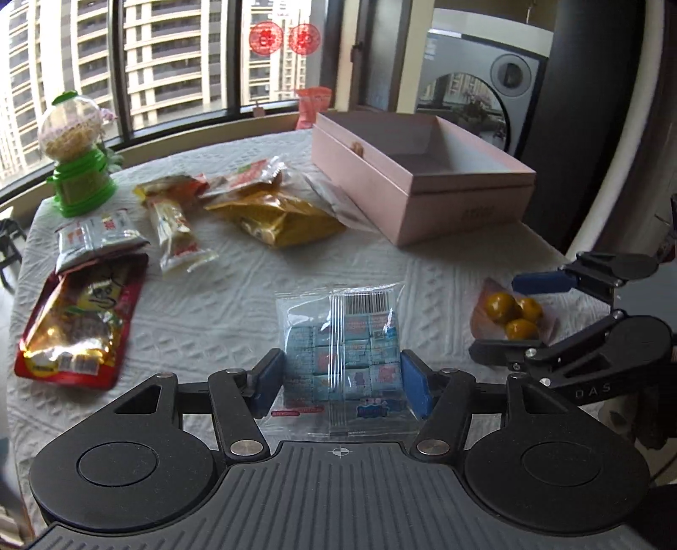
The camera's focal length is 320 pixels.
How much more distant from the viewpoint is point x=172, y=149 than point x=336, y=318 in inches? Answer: 53.7
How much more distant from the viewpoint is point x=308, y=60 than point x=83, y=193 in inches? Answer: 58.2
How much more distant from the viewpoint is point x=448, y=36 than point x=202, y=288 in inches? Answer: 32.4
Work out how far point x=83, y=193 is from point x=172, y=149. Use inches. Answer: 60.0
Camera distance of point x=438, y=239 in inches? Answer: 11.6
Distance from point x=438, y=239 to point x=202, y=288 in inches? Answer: 8.5
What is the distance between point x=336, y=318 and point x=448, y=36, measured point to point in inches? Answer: 59.1
